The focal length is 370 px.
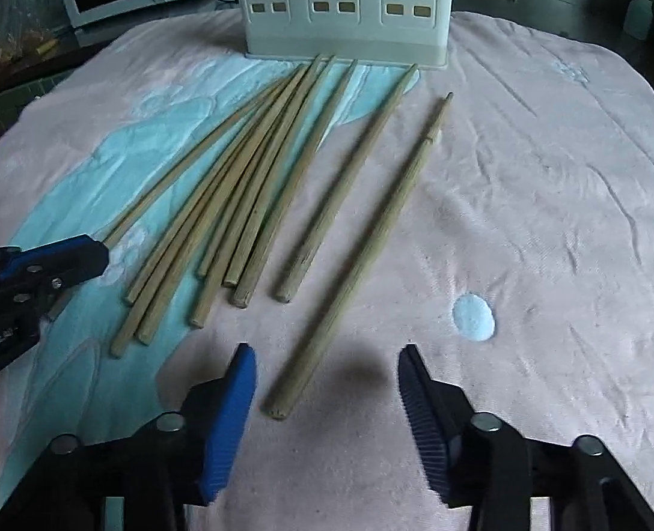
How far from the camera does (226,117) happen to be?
0.249 meters

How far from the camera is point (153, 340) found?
0.149 meters

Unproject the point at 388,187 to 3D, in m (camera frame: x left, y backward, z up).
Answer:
(-0.033, -0.193, 0.041)

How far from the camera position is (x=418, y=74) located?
0.275 metres

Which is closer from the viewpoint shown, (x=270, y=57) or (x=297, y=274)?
(x=297, y=274)

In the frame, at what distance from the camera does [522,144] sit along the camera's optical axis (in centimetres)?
21.2

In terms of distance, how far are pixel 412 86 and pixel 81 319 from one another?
0.275m

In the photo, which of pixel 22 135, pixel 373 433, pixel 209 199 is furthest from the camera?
pixel 22 135

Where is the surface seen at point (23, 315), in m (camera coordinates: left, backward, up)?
(0.106, -0.096, -0.018)

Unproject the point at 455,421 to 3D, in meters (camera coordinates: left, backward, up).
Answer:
(-0.030, -0.077, -0.037)

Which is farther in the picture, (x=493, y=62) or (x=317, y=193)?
(x=493, y=62)

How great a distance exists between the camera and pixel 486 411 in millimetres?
122

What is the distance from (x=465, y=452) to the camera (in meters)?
0.070

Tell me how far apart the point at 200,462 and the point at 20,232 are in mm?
241

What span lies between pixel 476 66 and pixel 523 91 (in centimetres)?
5.3

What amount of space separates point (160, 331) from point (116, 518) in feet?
0.282

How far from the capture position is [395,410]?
127mm

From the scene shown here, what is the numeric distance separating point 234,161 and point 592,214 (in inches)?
8.50

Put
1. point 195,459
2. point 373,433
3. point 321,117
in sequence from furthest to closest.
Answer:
point 321,117 > point 373,433 > point 195,459

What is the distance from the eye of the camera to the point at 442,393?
89mm

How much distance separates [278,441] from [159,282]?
93mm

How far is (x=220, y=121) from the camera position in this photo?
246 mm

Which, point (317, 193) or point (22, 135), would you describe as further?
point (22, 135)
